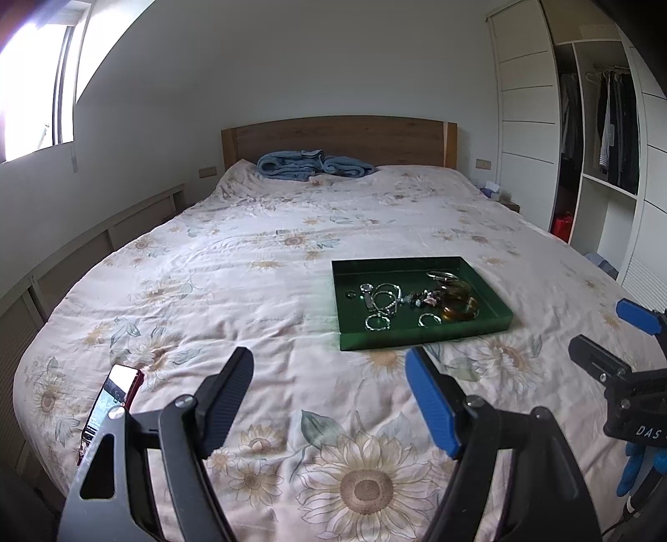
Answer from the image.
Question: whats closer to the camera the spot at pixel column 360, row 226 or the spot at pixel column 523, row 188
(A) the spot at pixel column 523, row 188 (B) the spot at pixel column 360, row 226
Answer: B

Question: whats closer to the camera the spot at pixel column 361, row 159 or the spot at pixel column 519, row 304
(A) the spot at pixel column 519, row 304 (B) the spot at pixel column 361, row 159
Answer: A

Question: whats closer to the camera the spot at pixel column 304, row 467 or the spot at pixel column 210, row 202
(A) the spot at pixel column 304, row 467 (B) the spot at pixel column 210, row 202
Answer: A

Question: Can you tell how far the spot at pixel column 196, row 425 is from the camera?
(A) 6.6 centimeters (B) 12.3 centimeters (C) 3.5 centimeters
Answer: A

